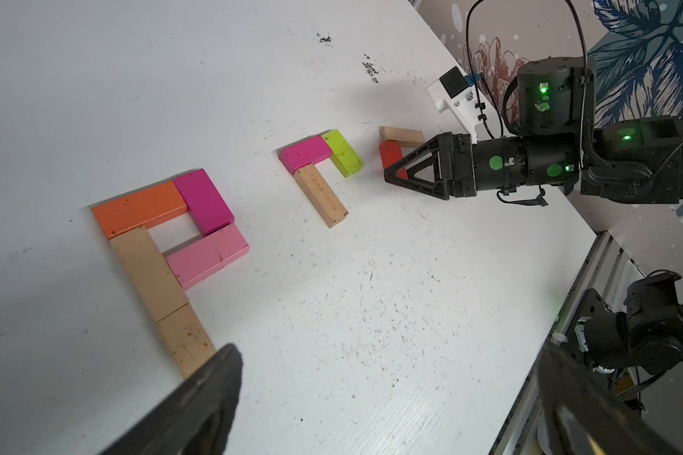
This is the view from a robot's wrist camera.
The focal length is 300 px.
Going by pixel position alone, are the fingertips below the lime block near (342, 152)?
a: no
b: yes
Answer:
b
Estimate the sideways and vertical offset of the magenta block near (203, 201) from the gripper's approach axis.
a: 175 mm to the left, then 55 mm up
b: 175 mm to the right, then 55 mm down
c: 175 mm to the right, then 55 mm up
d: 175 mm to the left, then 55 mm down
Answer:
d
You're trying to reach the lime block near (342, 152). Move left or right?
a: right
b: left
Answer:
b
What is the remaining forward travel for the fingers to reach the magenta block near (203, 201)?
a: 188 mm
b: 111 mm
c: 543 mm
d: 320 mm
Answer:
a
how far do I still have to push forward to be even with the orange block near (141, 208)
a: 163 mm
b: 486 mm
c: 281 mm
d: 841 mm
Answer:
a
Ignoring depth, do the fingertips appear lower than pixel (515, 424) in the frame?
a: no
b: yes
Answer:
a
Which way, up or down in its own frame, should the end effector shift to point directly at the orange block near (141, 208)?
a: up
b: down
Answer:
b
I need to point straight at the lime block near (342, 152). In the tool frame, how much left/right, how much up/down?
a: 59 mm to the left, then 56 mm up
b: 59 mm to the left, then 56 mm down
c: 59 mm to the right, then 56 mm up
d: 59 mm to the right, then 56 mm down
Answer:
b
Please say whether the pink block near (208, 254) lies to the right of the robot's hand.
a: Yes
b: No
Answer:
b
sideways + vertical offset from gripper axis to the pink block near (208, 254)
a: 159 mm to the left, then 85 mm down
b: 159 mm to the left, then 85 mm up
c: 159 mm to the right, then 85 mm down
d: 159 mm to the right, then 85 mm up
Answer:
a
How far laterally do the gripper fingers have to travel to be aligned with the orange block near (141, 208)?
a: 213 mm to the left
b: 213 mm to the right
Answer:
a
